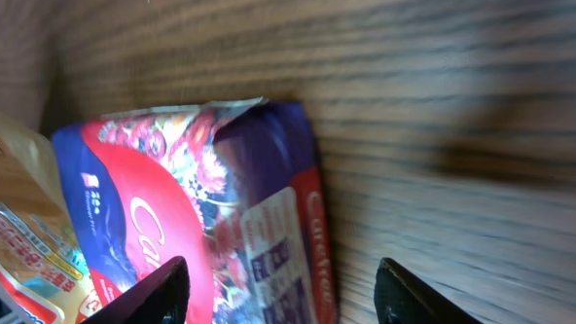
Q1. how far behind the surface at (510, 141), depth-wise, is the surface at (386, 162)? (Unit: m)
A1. 0.022 meters

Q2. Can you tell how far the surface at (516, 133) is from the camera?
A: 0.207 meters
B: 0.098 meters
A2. B

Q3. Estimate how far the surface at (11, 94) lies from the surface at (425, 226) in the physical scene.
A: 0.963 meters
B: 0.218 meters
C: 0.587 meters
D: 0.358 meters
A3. D

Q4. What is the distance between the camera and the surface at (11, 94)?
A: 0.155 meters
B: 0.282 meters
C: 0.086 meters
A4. B

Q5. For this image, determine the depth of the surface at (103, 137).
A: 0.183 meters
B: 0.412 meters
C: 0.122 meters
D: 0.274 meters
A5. C

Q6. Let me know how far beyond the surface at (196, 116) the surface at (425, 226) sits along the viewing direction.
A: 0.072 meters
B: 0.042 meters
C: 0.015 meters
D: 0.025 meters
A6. D

